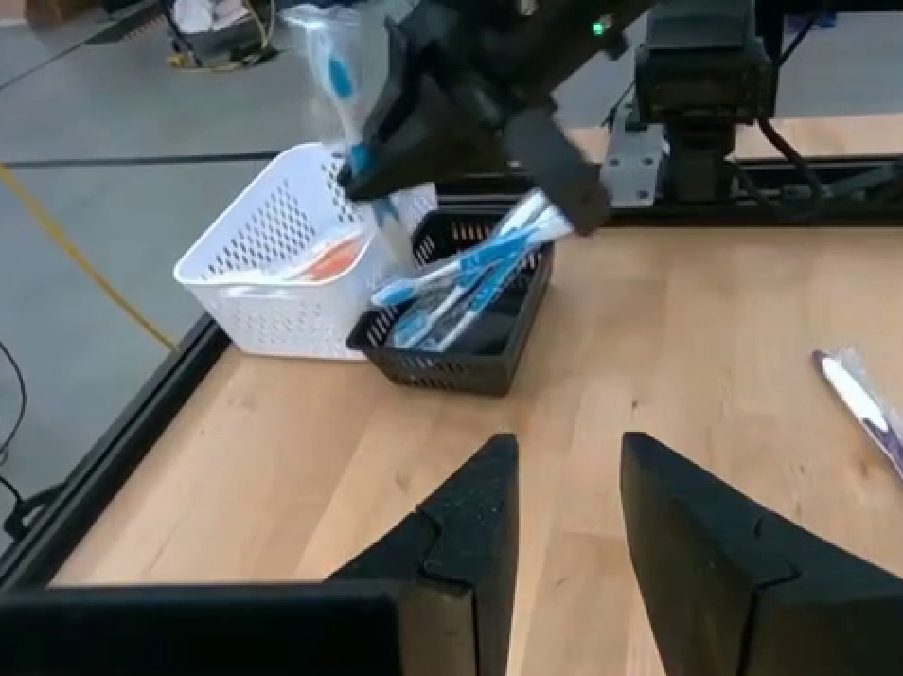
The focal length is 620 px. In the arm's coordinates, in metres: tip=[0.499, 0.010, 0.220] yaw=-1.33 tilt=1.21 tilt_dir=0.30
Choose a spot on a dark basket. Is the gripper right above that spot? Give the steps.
Dark basket: pixel (489, 338)
Where the gripper would land: below the image
Gap right in the image ~ -0.057 m
Gap up in the image ~ 0.272 m
Image right, in the arm's axes = (cos(yaw), sin(yaw)) = (cos(-1.33), sin(-1.33)) = (0.238, -0.971)
Image up, in the arm's axes = (-sin(yaw), cos(yaw)) = (0.971, 0.238)
Move = gap right * image right + gap up * image up = -0.057 * (0.238, -0.971) + 0.272 * (0.971, 0.238) = (0.251, 0.120) m
Goal = tip + move = (0.499, 0.010) + (0.251, 0.120) = (0.750, 0.130) m
Distance to move = sqrt(0.251**2 + 0.120**2) = 0.278 m
Lined up (within 0.02 m)? 0.278 >= 0.02, so no
